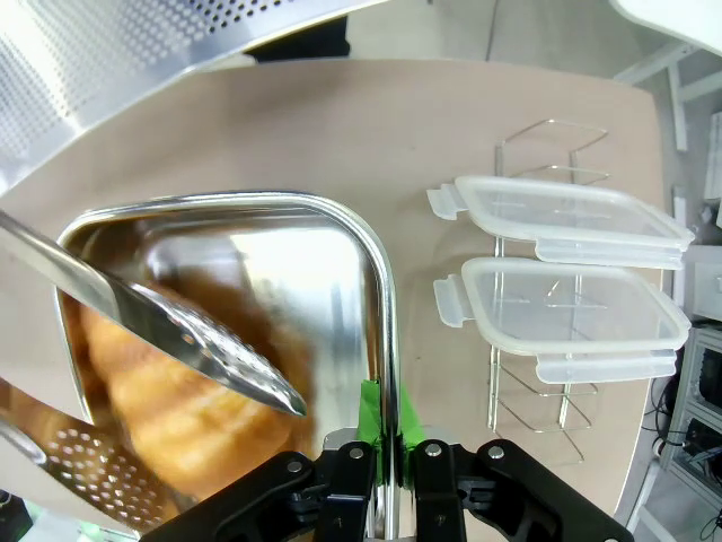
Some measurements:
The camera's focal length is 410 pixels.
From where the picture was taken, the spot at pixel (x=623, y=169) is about 38cm away.
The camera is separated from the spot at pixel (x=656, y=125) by 37cm.
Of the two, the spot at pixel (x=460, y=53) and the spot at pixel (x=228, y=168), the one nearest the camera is the spot at pixel (x=228, y=168).
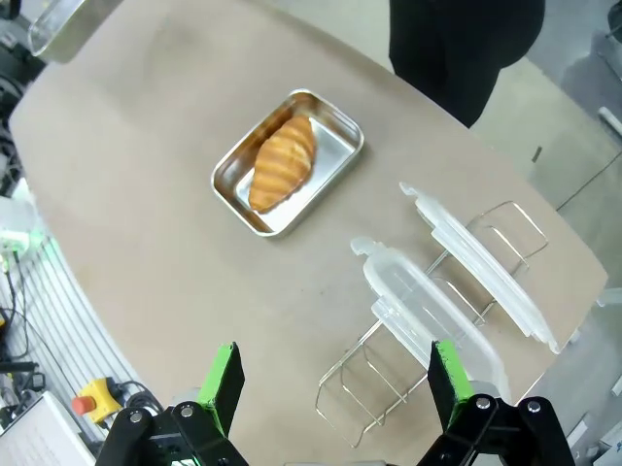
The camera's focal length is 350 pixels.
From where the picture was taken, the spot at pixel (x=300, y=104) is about 46cm away.
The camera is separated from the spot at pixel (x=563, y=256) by 39cm.
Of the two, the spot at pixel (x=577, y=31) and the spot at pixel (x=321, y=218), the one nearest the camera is the spot at pixel (x=321, y=218).
